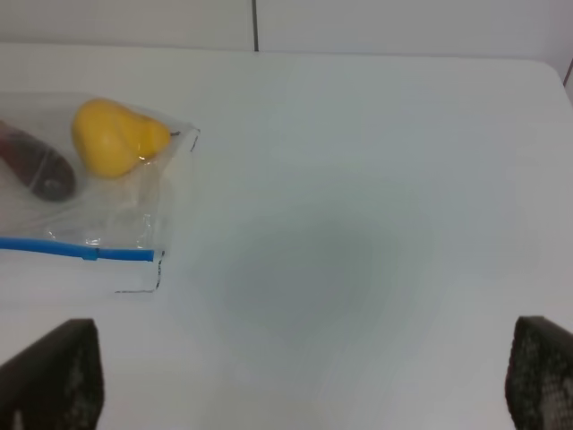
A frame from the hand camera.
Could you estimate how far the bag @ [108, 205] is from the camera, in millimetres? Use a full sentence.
The bag @ [108, 205] appears at a camera distance of 530 mm.
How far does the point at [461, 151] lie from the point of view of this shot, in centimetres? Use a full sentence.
In camera coordinates, the point at [461, 151] has a depth of 59.5 cm.
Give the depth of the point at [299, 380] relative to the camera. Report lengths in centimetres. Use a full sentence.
Relative to the camera, the point at [299, 380] sits at a depth of 41.8 cm.
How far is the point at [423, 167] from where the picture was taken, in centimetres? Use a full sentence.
The point at [423, 167] is at a depth of 57.8 cm.
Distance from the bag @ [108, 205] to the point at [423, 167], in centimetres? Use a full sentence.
The vector from the point at [423, 167] to the bag @ [108, 205] has a length of 32.6 cm.
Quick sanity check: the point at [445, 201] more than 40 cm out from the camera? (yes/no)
Yes
